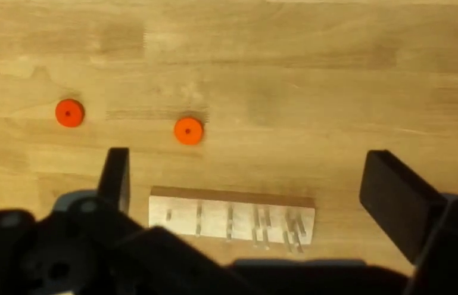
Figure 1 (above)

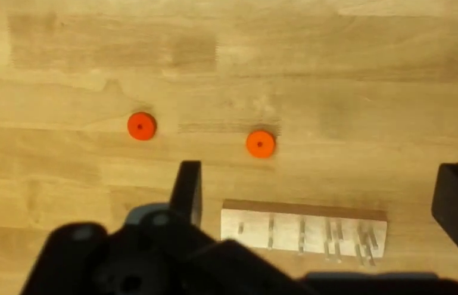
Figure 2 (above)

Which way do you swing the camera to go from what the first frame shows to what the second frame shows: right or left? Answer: left
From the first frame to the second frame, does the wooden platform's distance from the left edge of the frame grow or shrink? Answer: grow
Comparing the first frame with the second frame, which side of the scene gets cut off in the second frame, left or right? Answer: right
